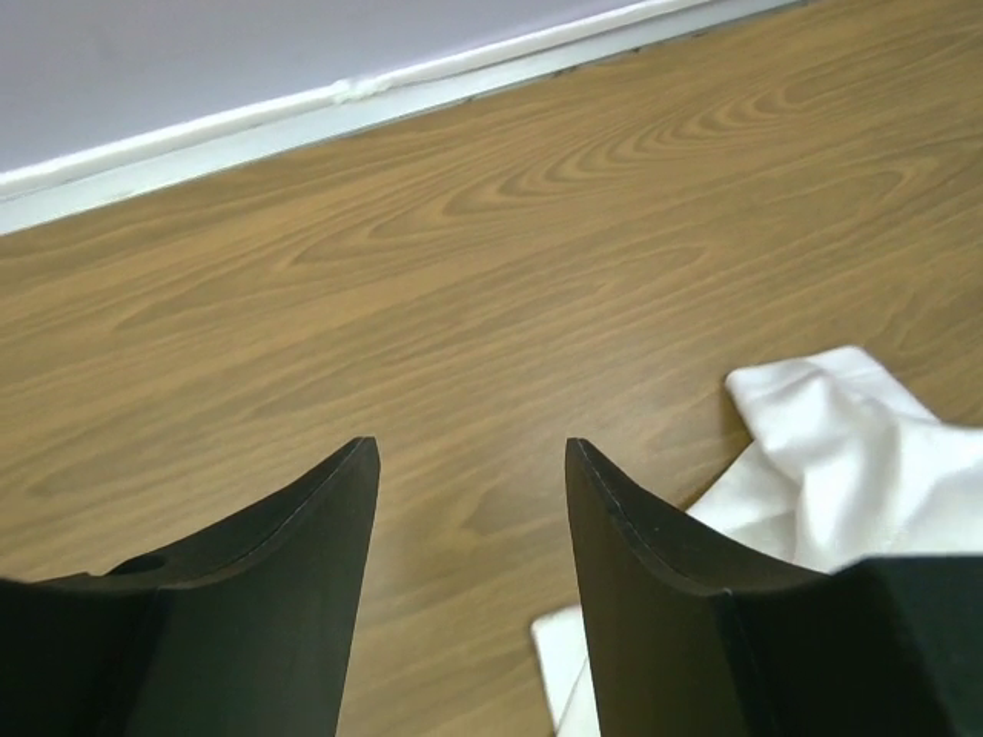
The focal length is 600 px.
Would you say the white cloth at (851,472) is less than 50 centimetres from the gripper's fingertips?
Yes.

